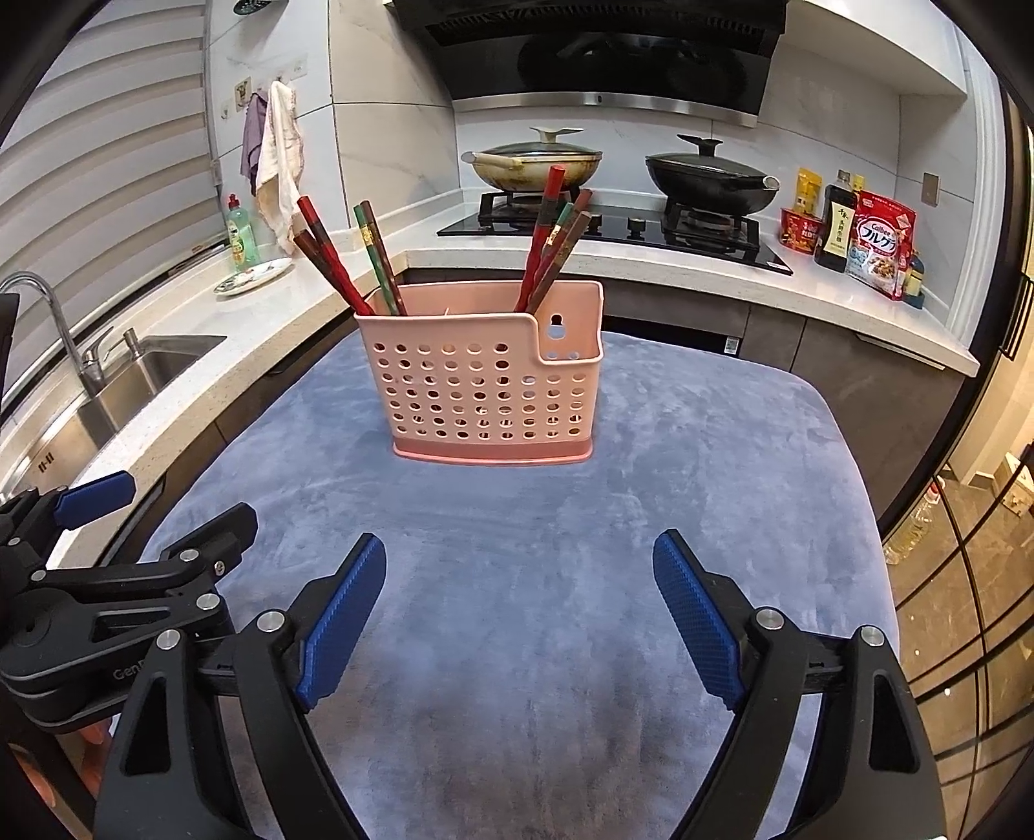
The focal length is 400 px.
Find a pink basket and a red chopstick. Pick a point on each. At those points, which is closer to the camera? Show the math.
Pink basket: pixel (475, 383), depth ≈ 30.3 cm
Red chopstick: pixel (554, 182), depth ≈ 19.5 cm
Depths: 19.5 < 30.3
Closer: red chopstick
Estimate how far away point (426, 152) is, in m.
0.911
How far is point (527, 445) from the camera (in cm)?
34.5
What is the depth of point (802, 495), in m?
0.309
